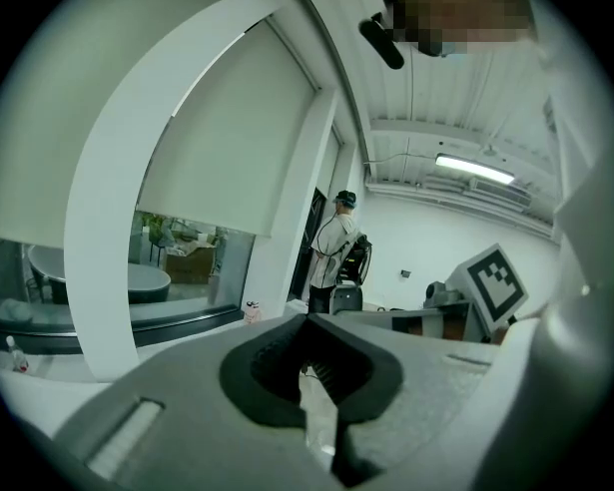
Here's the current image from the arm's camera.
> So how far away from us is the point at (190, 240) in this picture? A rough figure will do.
0.8 m.
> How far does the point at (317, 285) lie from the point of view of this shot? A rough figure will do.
1.2 m.
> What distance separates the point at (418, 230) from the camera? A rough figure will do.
2.6 m.
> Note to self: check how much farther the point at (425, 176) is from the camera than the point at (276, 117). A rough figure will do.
1.5 m.
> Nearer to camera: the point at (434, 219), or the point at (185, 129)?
The point at (185, 129).
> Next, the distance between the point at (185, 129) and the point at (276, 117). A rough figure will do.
0.6 m.
